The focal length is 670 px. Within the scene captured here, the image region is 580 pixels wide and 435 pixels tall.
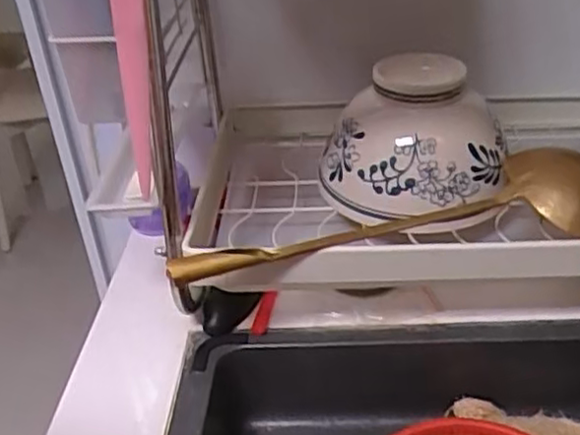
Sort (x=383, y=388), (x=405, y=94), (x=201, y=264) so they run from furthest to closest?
(x=383, y=388) → (x=405, y=94) → (x=201, y=264)

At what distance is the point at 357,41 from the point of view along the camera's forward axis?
597mm

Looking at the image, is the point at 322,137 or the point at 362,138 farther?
the point at 322,137

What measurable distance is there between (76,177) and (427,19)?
1.223 feet

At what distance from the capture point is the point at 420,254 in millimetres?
461

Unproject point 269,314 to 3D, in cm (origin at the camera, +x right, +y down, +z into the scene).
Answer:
(-1.6, 7.7, 53.3)

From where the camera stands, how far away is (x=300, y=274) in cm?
47.6

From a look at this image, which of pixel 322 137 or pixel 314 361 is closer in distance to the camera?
pixel 314 361

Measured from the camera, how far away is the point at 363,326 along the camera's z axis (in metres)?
0.533

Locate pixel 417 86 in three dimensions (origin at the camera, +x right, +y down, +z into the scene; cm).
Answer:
(9.1, -9.4, 47.6)

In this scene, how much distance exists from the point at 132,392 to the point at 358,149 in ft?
1.487

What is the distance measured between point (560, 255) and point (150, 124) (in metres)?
0.292

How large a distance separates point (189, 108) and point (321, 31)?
0.137 m

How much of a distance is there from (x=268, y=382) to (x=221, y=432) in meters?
0.066

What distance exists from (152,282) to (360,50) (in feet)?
0.989

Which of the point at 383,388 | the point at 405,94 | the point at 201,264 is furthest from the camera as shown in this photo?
the point at 383,388

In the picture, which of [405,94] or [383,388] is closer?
[405,94]

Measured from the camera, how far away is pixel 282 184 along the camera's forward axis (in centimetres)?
58.2

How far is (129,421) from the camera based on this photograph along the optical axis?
0.822 meters

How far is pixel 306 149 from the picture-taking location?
620 mm

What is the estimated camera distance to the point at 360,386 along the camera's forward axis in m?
0.538

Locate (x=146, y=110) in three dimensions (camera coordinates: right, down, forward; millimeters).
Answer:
(-91, -68, 432)

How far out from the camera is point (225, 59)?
2.257 feet
